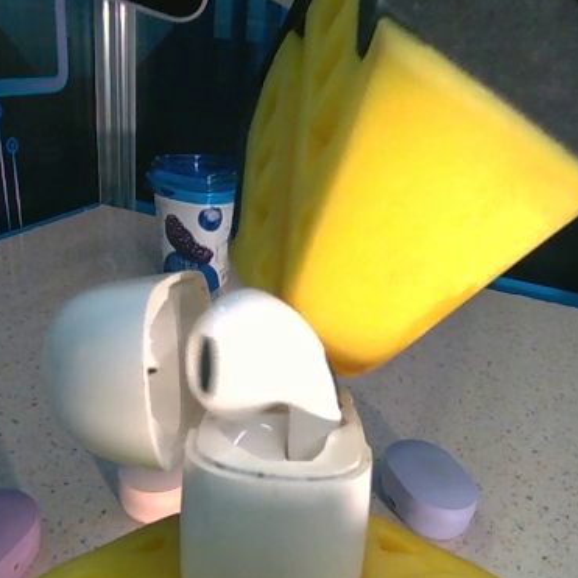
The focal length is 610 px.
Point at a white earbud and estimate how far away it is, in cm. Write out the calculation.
Pixel: (251, 354)
Endpoints: (197, 324), (339, 422)
Size in the image = sqrt((339 - 197)^2 + (422 - 324)^2) = 173 px
Real size ≈ 1.8 cm
Depth = focal length * real size / size in the image = 610 * 1.8 / 173 = 6.3 cm
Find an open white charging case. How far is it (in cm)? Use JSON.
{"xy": [271, 541], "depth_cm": 5.6}
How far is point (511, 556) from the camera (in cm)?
30.7
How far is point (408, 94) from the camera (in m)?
0.067
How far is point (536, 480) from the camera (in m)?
0.362
